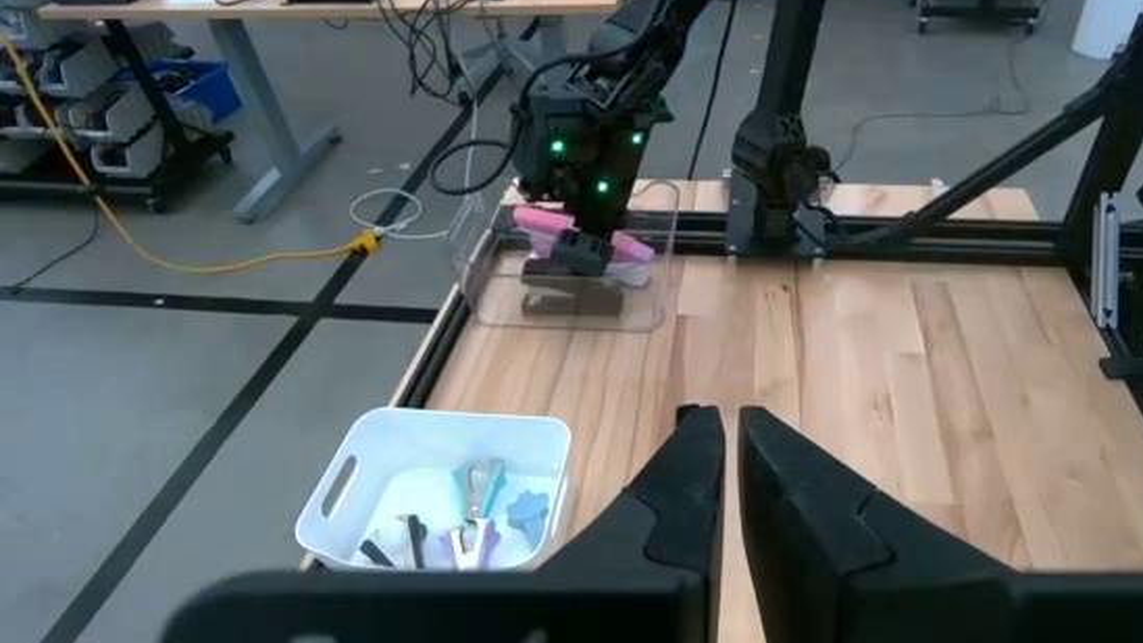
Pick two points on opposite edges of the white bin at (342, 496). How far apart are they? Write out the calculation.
Real span ~ 20.9 cm
Edges: (316, 486), (570, 492)
Span in pixels = sqrt((570 - 316)**2 + (492 - 486)**2) = 254 px
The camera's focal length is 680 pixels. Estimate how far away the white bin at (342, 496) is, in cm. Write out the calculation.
Depth = focal length * real span / span in pixels = 680 * 20.9 / 254 = 56.0 cm
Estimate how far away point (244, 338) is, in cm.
209.7
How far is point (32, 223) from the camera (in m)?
2.654
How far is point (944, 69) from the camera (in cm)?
333.0
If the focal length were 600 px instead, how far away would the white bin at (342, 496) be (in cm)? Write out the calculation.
Depth = focal length * real span / span in pixels = 600 * 20.9 / 254 = 49.4 cm
